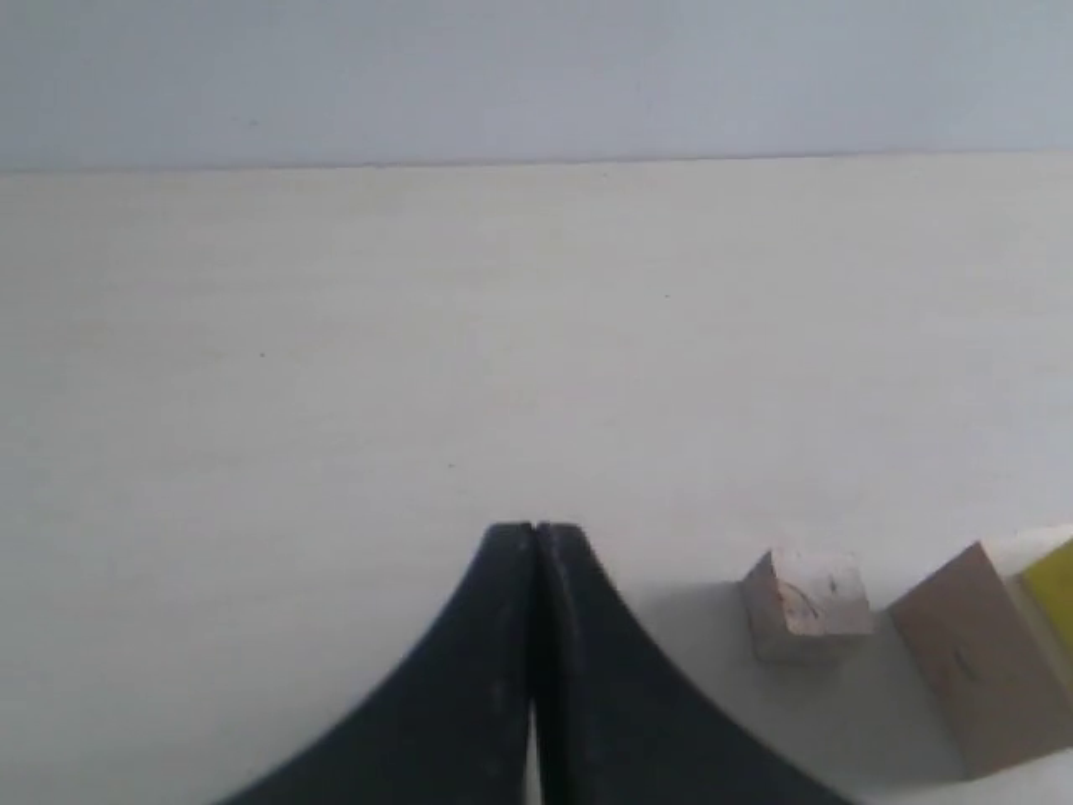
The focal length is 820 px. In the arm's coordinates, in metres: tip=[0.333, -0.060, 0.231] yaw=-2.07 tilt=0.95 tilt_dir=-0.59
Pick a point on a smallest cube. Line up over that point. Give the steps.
Smallest cube: at (807, 602)
Going straight down, the gripper lands at: (456, 800)
Gap right in the image ~ 0.146 m
Gap up in the image ~ 0.074 m
Image right, in the arm's axes = (cos(yaw), sin(yaw)) = (cos(-2.07), sin(-2.07)) = (-0.479, -0.878)
Image up, in the arm's axes = (-sin(yaw), cos(yaw)) = (0.878, -0.479)
Move = gap right * image right + gap up * image up = 0.146 * (-0.479, -0.878) + 0.074 * (0.878, -0.479) = (-0.005, -0.164) m
New position = tip + move = (0.333, -0.060) + (-0.005, -0.164) = (0.328, -0.224) m
Distance to move = sqrt((-0.005)**2 + (-0.164)**2) = 0.164 m
Lined up before moving (within 0.02 m)? 0.164 >= 0.02, so no
